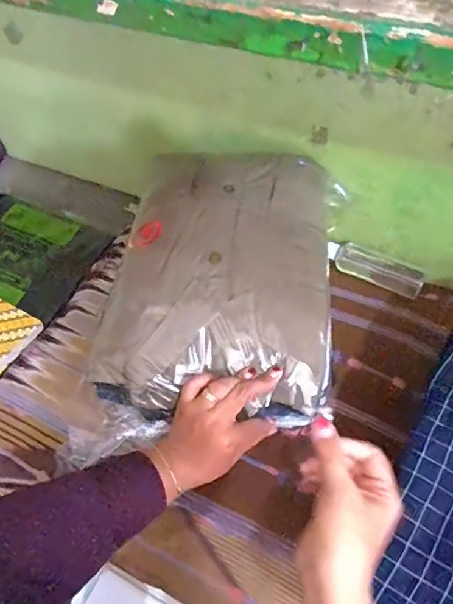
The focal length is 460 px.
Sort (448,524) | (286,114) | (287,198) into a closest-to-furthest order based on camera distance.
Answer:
(448,524), (287,198), (286,114)

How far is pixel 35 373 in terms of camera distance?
642 mm

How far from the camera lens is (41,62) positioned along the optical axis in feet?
2.877

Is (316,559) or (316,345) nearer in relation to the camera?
(316,559)

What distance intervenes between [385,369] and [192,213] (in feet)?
1.120

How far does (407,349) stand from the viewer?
64.5 centimetres

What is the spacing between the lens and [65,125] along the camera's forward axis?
1.043 m

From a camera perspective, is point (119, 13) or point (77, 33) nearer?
point (119, 13)

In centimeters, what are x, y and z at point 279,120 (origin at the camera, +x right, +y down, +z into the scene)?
(7.5, -25.3, 64.5)

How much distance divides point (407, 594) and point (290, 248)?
0.346m

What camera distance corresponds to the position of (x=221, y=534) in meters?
0.523

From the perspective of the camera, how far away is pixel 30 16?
775 millimetres

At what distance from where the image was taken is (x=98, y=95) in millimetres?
971

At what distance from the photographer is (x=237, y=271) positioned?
510 millimetres

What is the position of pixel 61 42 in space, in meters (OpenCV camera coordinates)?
(-0.303, -0.476, 0.845)

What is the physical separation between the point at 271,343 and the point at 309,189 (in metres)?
0.230

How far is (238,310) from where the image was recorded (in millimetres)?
495

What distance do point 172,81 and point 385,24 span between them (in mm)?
682

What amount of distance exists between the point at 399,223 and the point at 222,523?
0.497 meters

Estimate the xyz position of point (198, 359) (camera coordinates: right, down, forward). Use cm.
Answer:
(-3.0, 6.1, 48.7)

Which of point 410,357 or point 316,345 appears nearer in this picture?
point 316,345

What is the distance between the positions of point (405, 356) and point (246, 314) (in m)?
0.280

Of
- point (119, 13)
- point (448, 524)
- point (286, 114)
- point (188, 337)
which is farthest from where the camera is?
point (286, 114)
